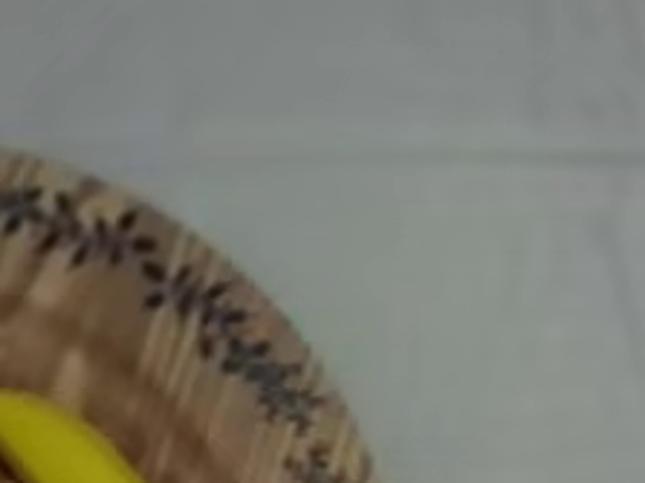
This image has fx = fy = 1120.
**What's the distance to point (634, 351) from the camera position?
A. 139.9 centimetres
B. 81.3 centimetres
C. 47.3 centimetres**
C

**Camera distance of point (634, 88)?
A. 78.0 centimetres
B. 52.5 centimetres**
B

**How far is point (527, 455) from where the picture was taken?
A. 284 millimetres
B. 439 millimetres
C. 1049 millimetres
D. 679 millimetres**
B

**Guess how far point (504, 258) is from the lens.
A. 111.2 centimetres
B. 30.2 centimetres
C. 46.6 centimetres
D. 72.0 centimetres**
C

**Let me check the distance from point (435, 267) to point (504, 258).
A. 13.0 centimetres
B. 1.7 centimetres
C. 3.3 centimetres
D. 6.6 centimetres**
C

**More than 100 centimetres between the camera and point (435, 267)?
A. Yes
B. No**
B

